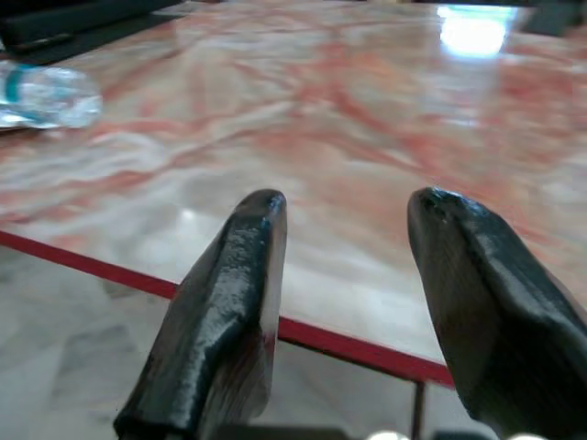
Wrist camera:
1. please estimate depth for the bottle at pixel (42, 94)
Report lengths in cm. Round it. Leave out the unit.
33
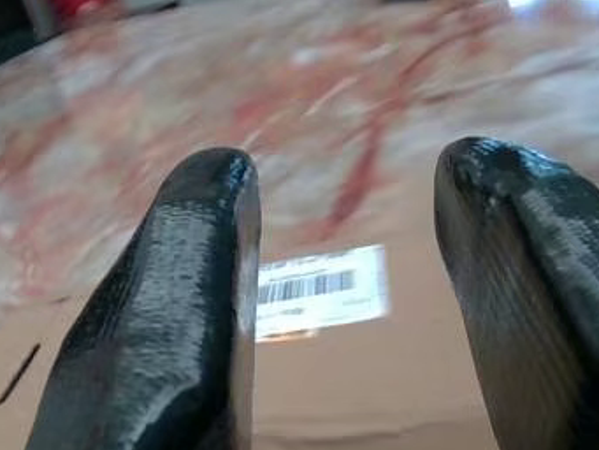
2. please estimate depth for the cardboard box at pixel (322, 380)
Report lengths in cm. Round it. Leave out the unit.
25
